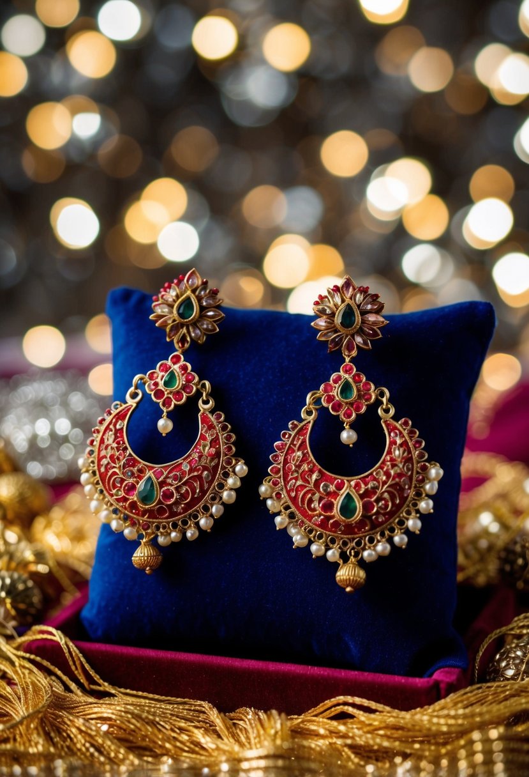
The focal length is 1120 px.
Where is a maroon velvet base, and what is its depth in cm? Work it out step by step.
Position in the image: (262, 676)
Endpoints: (25, 648), (468, 676)
Apparent size = √((468 - 25)² + (676 - 648)²) = 444 px
Actual size ≈ 10.6 cm
Distance = focal length × actual size / apparent size = 1120 × 10.6 / 444 = 26.7 cm
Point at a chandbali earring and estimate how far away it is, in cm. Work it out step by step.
Position in the image: (364, 495)
Endpoints: (348, 276), (350, 590)
Apparent size = √((350 - 348)² + (590 - 276)²) = 314 px
Actual size ≈ 7.4 cm
Distance = focal length × actual size / apparent size = 1120 × 7.4 / 314 = 26.4 cm
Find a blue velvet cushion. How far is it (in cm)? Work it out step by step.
Position in the image: (247, 540)
Endpoints: (212, 652), (392, 316)
Apparent size = √((392 - 212)² + (652 - 316)²) = 381 px
Actual size ≈ 9.3 cm
Distance = focal length × actual size / apparent size = 1120 × 9.3 / 381 = 27.3 cm
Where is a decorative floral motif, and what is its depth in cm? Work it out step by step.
Position in the image: (348, 317)
Endpoints: (346, 358), (348, 276)
Apparent size = √((348 - 346)² + (358 - 276)²) = 82 px
Actual size ≈ 2.0 cm
Distance = focal length × actual size / apparent size = 1120 × 2.0 / 82 = 27.3 cm
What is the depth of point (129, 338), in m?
0.294
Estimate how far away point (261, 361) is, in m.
0.283
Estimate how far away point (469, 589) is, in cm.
32.5
